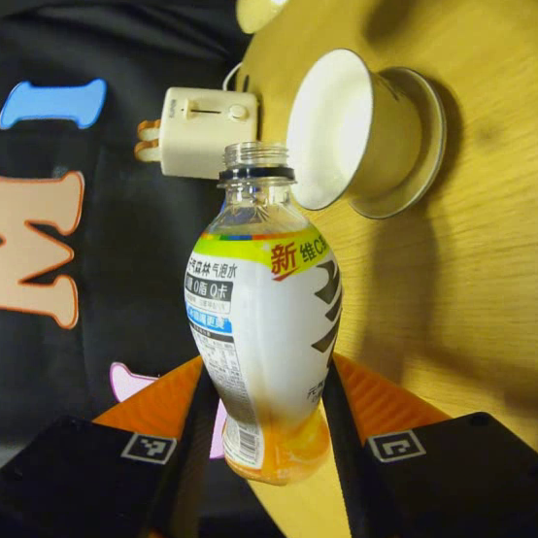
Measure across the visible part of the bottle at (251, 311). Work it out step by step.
Physical size ≈ 5.2 cm
Opposite edges: (186, 306), (339, 319)
Apparent size = √((339 - 186)² + (319 - 306)²) = 154 px
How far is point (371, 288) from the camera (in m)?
0.189
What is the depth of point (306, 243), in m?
0.097
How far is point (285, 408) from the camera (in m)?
0.099
